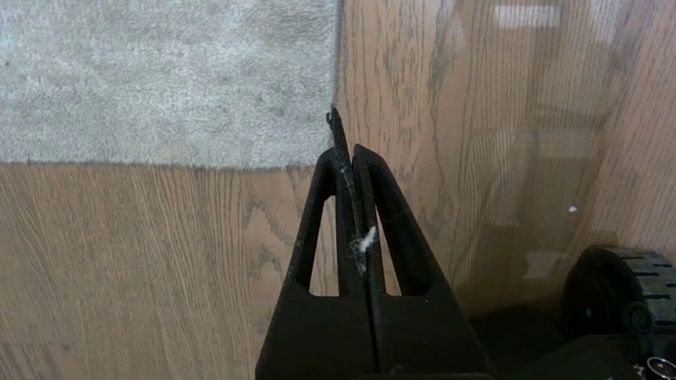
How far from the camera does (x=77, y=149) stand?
0.474 m

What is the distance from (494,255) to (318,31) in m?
0.343

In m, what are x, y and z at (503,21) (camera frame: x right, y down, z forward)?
(0.160, -0.165, 0.441)

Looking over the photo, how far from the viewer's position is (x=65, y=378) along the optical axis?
2.129 ft

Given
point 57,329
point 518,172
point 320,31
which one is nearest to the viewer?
point 320,31

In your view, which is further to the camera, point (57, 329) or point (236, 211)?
point (57, 329)

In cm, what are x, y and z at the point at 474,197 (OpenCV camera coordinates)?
(15.6, 0.9, 52.7)

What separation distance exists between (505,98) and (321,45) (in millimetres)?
202

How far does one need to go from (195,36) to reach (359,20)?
0.161m

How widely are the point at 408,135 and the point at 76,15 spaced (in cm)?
35.7

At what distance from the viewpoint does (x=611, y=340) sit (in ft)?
1.283

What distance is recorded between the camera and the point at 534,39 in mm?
450

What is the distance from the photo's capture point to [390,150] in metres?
0.498

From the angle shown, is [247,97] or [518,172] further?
[518,172]

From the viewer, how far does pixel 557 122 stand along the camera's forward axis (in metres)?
0.489

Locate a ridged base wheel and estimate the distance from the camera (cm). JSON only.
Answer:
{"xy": [648, 286], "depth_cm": 45.4}

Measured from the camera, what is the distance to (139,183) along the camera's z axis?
50.5 cm

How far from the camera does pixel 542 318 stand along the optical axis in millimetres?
558
